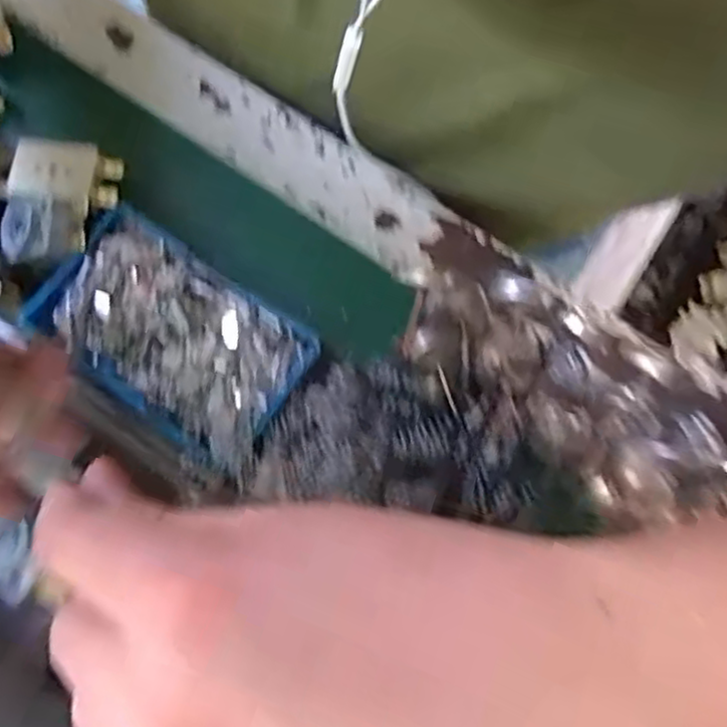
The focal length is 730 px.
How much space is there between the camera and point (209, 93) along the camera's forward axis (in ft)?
1.15

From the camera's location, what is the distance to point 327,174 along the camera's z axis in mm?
349

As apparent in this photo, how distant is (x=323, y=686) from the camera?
0.479ft

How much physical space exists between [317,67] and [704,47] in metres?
0.17

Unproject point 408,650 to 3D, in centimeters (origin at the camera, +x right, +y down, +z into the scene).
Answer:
(0.9, 5.7, 15.1)

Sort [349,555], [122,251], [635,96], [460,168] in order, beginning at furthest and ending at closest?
1. [460,168]
2. [122,251]
3. [635,96]
4. [349,555]

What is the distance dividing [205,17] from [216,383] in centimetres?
19.7

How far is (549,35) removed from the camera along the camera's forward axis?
0.28 m

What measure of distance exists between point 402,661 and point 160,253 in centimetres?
22.3

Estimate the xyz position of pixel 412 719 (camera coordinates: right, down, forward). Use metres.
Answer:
(0.009, 0.070, 0.150)

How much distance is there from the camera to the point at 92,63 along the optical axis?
35.2 centimetres

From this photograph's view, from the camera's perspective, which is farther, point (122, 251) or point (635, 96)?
point (122, 251)

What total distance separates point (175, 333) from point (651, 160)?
0.21m

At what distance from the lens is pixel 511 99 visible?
1.054 ft

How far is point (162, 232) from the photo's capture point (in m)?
0.32

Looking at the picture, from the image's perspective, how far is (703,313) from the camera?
2.792ft

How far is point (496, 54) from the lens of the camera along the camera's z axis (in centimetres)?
30.7

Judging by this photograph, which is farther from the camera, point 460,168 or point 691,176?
point 460,168

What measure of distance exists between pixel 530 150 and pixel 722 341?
0.60 metres

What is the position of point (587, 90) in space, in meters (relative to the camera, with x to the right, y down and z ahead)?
(0.090, -0.112, 0.295)

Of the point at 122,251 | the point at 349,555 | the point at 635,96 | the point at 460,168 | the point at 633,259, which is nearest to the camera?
the point at 349,555
